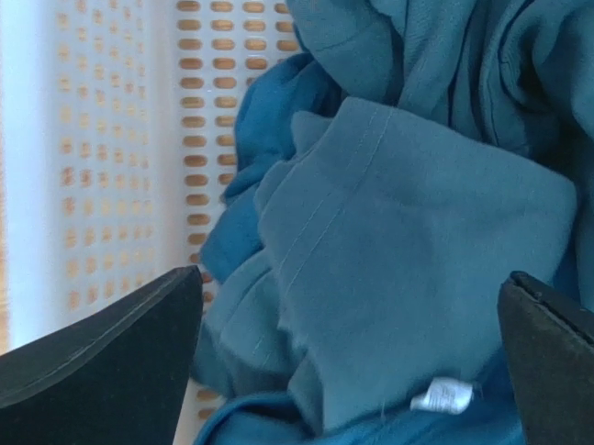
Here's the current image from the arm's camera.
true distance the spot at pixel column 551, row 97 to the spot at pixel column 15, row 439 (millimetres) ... 218
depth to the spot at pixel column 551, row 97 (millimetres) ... 226
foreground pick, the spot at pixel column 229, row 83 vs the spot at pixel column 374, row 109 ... spot at pixel column 374, row 109
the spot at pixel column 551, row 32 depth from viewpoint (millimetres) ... 209
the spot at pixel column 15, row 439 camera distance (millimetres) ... 72
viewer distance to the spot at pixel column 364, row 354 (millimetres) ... 195
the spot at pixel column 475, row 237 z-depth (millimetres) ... 201
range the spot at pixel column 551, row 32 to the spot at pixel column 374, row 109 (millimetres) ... 72
